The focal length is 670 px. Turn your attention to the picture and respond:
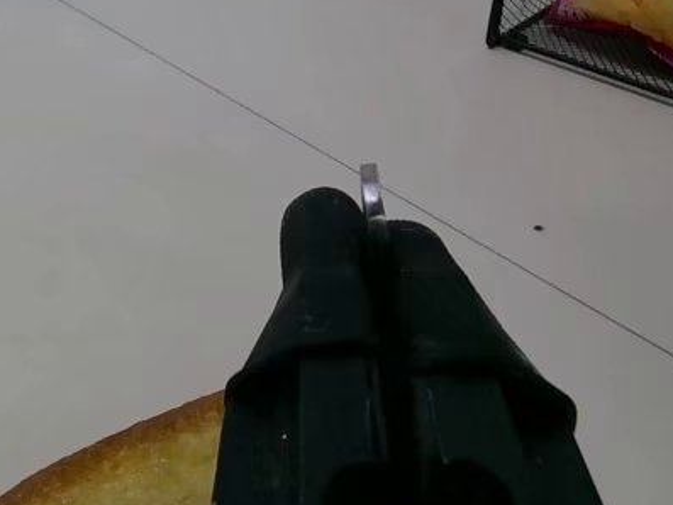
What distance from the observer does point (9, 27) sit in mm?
407

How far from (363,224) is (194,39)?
0.346 m

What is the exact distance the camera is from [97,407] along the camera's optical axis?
210 mm

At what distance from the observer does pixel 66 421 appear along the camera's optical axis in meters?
0.207

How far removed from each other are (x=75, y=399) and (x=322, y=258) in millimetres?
162

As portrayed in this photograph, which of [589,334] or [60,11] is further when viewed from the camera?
[60,11]

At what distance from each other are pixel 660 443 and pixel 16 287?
22.5cm

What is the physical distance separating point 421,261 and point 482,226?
20.4cm

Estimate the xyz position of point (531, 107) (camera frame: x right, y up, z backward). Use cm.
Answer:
(10.2, 7.6, -35.0)

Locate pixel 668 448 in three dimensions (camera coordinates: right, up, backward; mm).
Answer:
(100, -59, -212)

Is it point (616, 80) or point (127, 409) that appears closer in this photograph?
point (127, 409)

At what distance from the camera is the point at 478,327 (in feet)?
0.233

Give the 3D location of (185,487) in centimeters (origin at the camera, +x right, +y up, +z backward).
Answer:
(-3.9, -6.0, -17.4)

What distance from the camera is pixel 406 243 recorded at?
87 millimetres

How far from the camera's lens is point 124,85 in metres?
0.357

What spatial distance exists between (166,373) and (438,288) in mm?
163

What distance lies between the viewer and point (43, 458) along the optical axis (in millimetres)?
198

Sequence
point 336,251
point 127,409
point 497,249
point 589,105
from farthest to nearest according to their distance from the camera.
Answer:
point 589,105
point 497,249
point 127,409
point 336,251

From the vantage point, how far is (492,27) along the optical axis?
1.257ft

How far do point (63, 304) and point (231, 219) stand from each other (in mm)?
75

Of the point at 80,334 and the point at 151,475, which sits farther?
the point at 80,334

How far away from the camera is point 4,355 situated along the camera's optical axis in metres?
0.222

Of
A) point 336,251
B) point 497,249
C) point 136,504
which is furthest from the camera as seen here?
point 497,249
